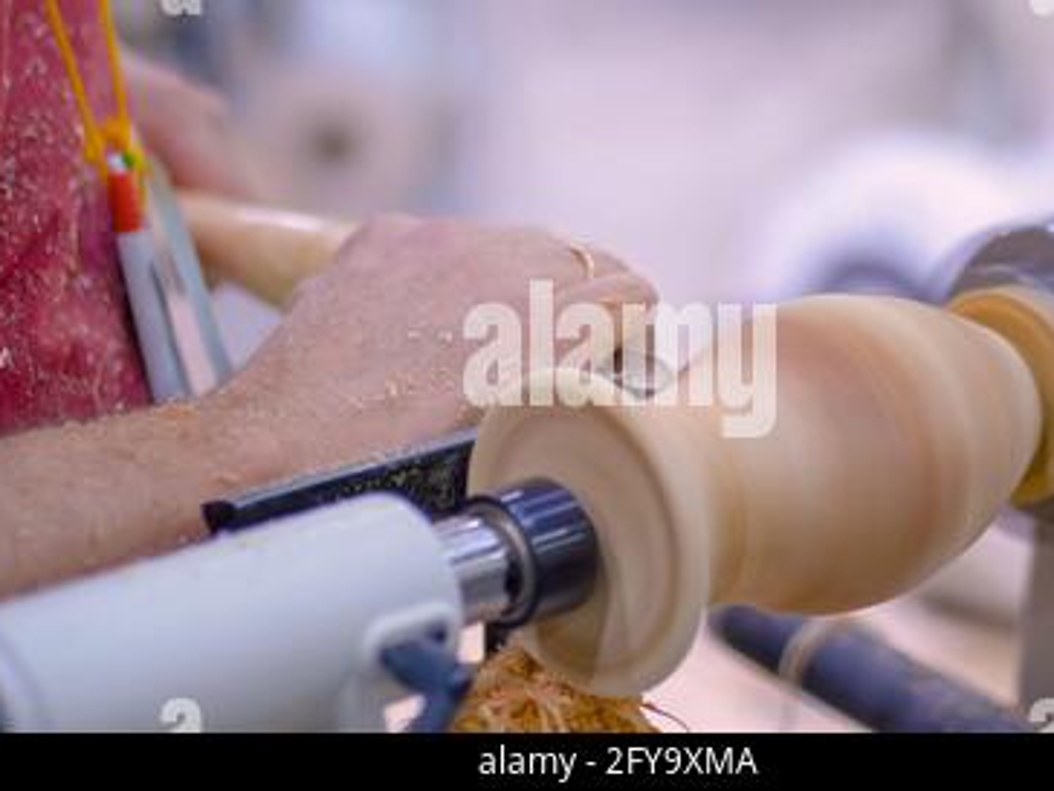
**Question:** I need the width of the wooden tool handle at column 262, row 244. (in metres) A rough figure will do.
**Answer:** It measures about 0.03 metres.

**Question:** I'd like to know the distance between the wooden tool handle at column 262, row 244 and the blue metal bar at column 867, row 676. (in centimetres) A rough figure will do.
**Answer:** Straight line: 28 centimetres.

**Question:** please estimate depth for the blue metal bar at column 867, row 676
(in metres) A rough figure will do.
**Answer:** It's roughly 0.84 metres from the lens.

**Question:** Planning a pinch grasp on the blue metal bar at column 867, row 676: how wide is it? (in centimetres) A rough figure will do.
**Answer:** About 3 centimetres across.

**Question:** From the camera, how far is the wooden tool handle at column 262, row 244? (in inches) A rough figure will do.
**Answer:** Looks like 35 inches.

